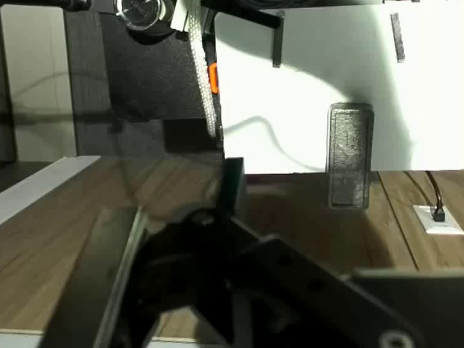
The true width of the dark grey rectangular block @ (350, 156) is 2 inches.
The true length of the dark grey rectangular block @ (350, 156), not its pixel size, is 5 inches.
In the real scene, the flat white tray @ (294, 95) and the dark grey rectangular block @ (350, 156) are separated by 4 inches, point to point.
